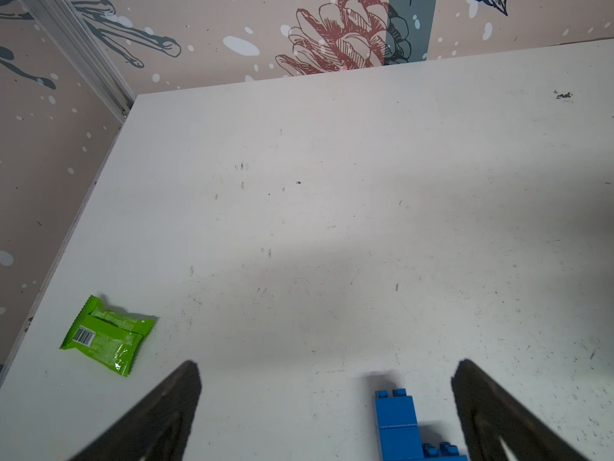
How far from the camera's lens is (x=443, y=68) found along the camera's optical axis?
0.47 metres

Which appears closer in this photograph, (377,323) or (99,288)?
(377,323)

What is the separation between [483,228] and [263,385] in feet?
0.99

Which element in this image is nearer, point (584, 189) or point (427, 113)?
point (584, 189)

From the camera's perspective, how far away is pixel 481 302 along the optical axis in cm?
26.8

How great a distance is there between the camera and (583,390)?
0.726 feet

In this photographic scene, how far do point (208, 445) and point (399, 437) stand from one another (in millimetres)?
170

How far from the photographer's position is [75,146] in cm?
47.7

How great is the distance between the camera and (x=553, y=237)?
0.29 meters

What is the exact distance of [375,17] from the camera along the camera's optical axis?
1.514ft

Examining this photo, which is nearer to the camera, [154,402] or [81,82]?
[154,402]

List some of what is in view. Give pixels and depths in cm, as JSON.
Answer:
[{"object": "flat green packet", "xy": [109, 335], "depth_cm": 29.2}]

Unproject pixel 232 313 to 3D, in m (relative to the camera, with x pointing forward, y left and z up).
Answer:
(0.301, 0.082, -0.087)

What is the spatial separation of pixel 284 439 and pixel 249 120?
43.0 centimetres

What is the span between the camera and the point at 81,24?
1.531ft

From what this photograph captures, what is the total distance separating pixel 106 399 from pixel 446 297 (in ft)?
1.20

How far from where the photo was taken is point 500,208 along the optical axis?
31.8 centimetres

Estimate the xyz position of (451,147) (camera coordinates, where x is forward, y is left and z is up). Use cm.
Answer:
(37.6, -22.0, 11.8)
